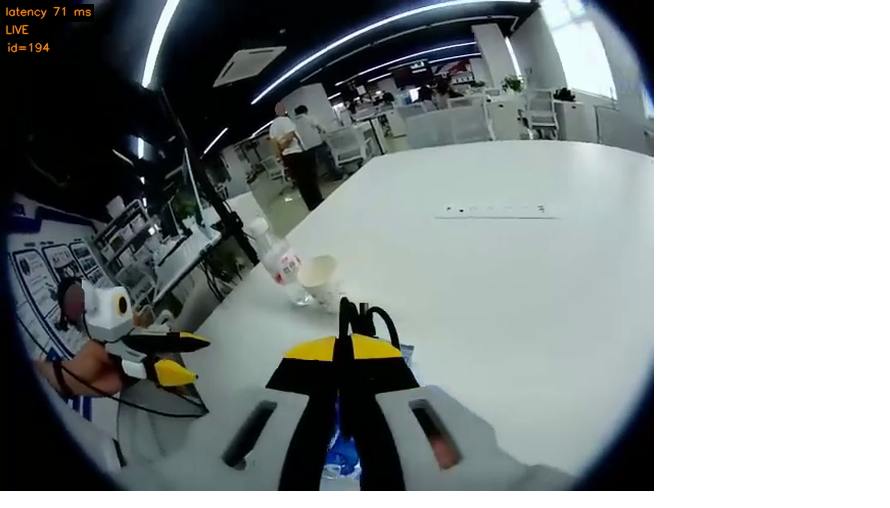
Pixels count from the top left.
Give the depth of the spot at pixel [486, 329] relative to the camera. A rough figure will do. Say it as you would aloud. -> eight inches
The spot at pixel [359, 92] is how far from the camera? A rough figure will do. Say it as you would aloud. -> one hundred seventeen inches
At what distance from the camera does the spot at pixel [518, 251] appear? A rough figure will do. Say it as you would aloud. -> eleven inches
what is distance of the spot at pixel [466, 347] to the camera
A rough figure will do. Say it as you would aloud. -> eight inches
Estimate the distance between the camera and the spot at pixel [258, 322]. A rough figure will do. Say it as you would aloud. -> sixteen inches
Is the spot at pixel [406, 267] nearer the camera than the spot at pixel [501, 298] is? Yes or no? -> no
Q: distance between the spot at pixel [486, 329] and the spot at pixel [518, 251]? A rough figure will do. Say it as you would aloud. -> six inches
